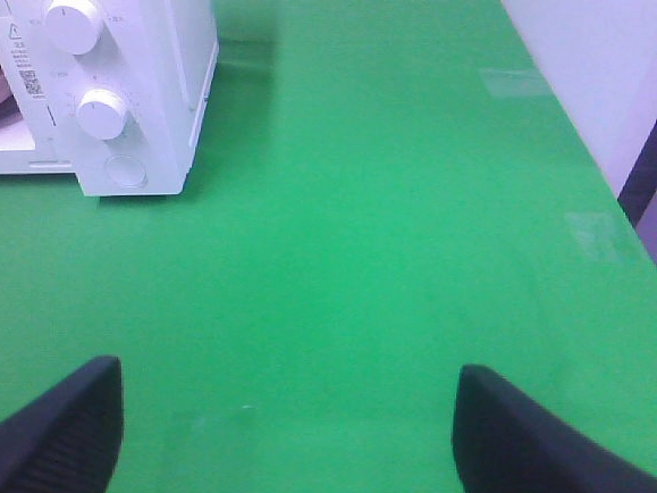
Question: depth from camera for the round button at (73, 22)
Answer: About 39.1 cm

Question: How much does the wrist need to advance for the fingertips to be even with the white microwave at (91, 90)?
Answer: About 35.9 cm

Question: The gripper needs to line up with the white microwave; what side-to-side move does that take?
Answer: Left 14.9 cm

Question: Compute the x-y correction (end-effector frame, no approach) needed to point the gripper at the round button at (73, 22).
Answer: Left 14.4 cm, then up 7.9 cm

